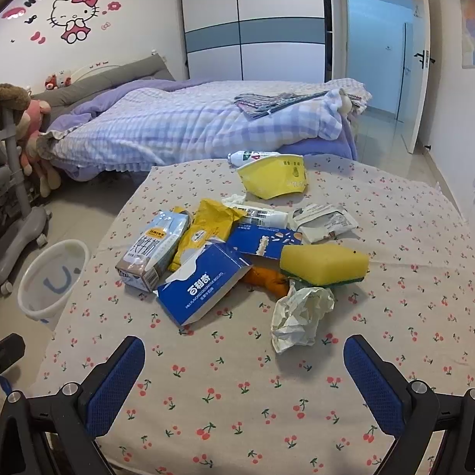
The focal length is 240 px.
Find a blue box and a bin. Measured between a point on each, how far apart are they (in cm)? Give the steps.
Blue box: at (205, 286), depth ≈ 25.0 cm
Bin: at (50, 278), depth ≈ 40.5 cm
Difference in the image plane ≈ 39.8 cm
Depth difference = 40.5 − 25.0 = 15.5 cm
Distance = √(difference in the image plane² + depth difference²) = √(39.8² + 15.5²) = 42.7 cm
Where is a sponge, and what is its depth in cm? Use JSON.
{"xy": [323, 264], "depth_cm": 21.2}
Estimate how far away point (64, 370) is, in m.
0.21
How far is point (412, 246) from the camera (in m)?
0.32
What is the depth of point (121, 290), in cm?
28.7
